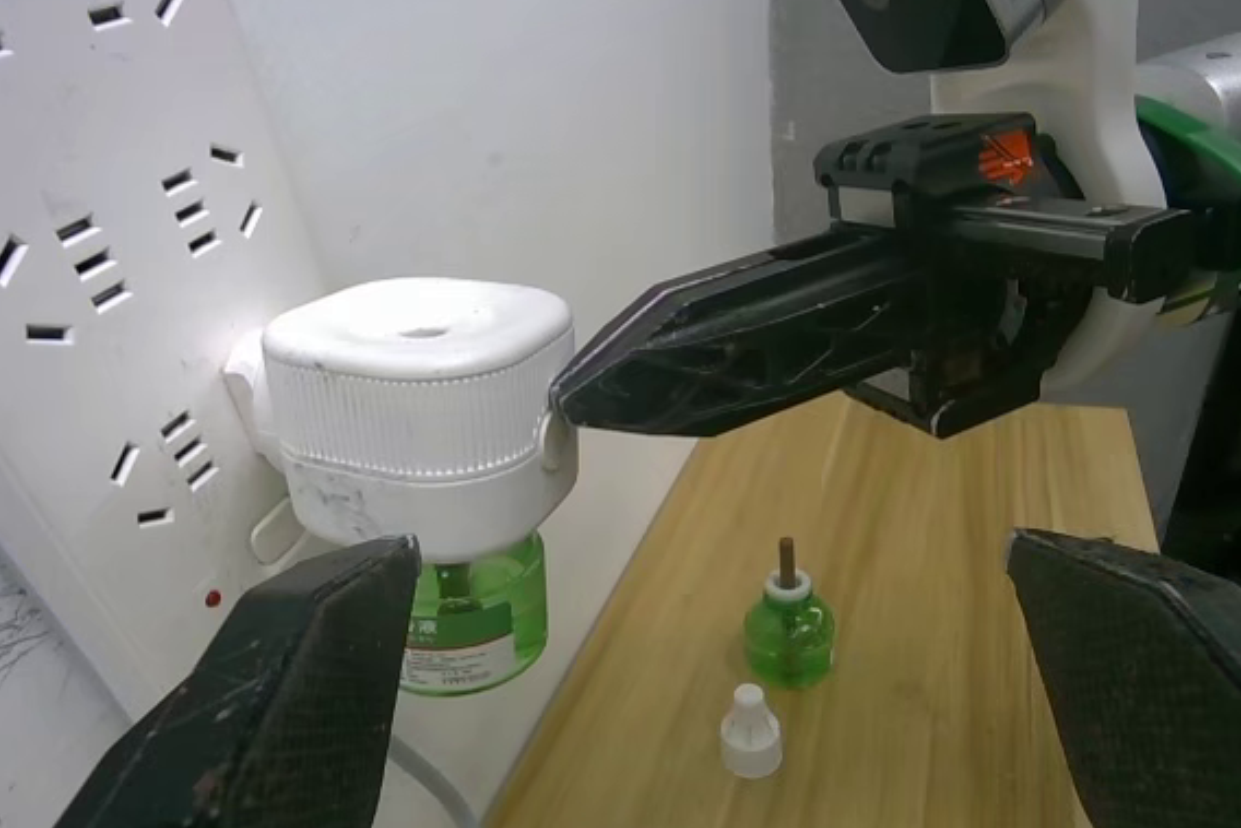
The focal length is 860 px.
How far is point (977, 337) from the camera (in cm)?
16.9
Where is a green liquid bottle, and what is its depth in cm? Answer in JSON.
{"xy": [473, 623], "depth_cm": 17.3}
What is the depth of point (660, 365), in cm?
15.2
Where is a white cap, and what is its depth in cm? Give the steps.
Position in the image: (754, 730)
Opposite edges: (719, 734), (780, 727)
Apparent size = √((780 − 719)² + (734 − 727)²) = 61 px
Real size ≈ 2.6 cm
Distance = focal length × real size / apparent size = 860 × 2.6 / 61 = 36.7 cm
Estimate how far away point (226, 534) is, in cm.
18.3
